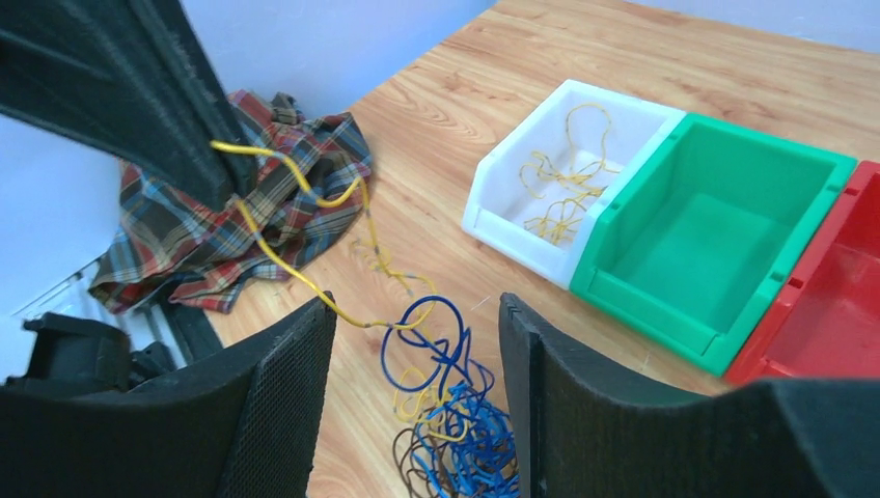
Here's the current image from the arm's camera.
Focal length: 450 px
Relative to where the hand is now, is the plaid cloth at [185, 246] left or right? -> left
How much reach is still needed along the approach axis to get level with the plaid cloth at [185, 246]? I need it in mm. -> 224 mm
